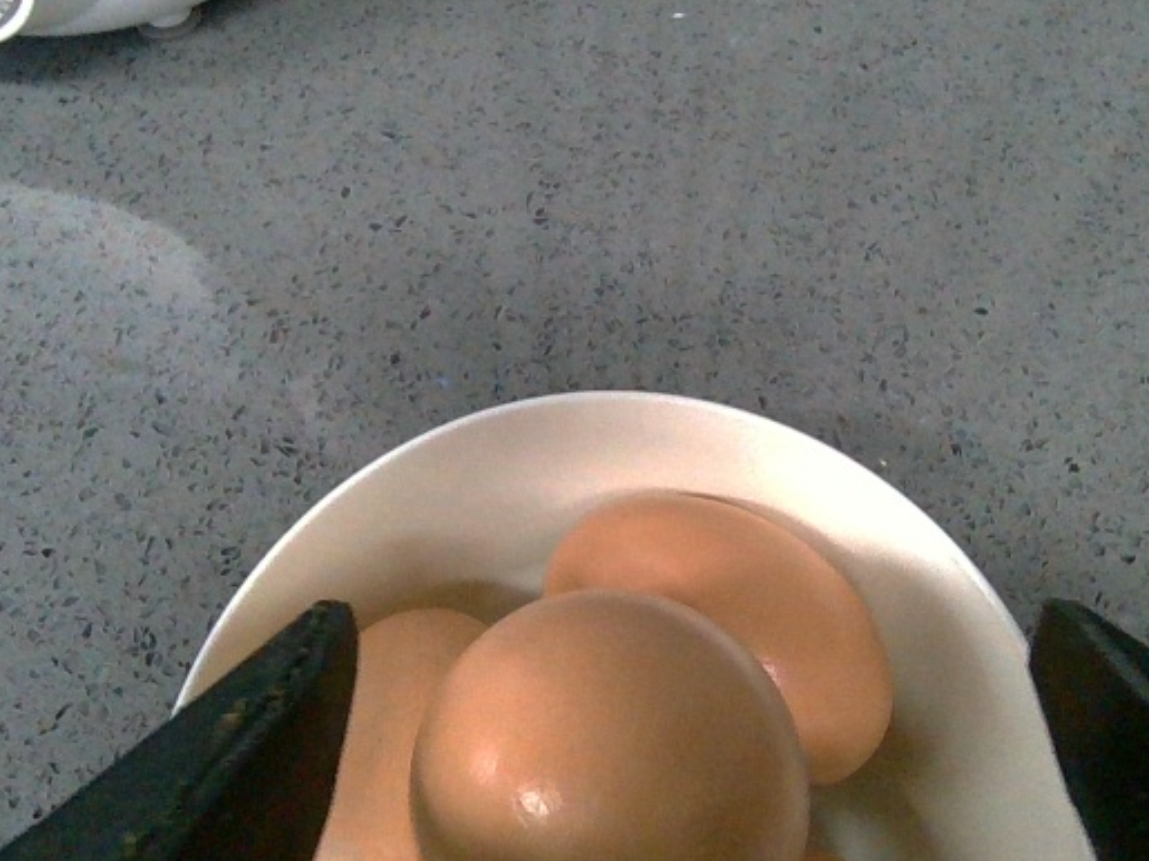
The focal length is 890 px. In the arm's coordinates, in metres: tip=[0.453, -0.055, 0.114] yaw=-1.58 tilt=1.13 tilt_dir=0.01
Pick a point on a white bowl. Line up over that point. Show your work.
White bowl: at (940, 618)
Going straight down, the gripper lands at: (676, 627)
Offset right in the image ~ 0.039 m
Offset up in the image ~ 0.011 m
Image right, in the arm's axes = (cos(yaw), sin(yaw)) = (cos(-1.58), sin(-1.58)) = (-0.009, -1.000)
Image up, in the arm's axes = (-sin(yaw), cos(yaw)) = (1.000, -0.009)
Move = offset right * image right + offset up * image up = 0.039 * (-0.009, -1.000) + 0.011 * (1.000, -0.009) = (0.011, -0.039) m
Target = tip + move = (0.453, -0.055) + (0.011, -0.039) = (0.464, -0.094) m
Length of the move = sqrt(0.011**2 + (-0.039)**2) = 0.041 m
Lined up before moving (within 0.02 m)? 0.041 >= 0.02, so no
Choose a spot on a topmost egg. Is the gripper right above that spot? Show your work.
Topmost egg: at (612, 775)
Going straight down, the gripper lands at: (676, 627)
Offset right in the image ~ -0.007 m
Offset up in the image ~ -0.019 m
Image right, in the arm's axes = (cos(yaw), sin(yaw)) = (cos(-1.58), sin(-1.58)) = (-0.009, -1.000)
Image up, in the arm's axes = (-sin(yaw), cos(yaw)) = (1.000, -0.009)
Move = offset right * image right + offset up * image up = -0.007 * (-0.009, -1.000) + (-0.019) * (1.000, -0.009) = (-0.019, 0.007) m
Target = tip + move = (0.453, -0.055) + (-0.019, 0.007) = (0.434, -0.048) m
Length of the move = sqrt((-0.019)**2 + 0.007**2) = 0.02025 m
Lined up (within 0.02 m)? 0.02025 >= 0.02, so no
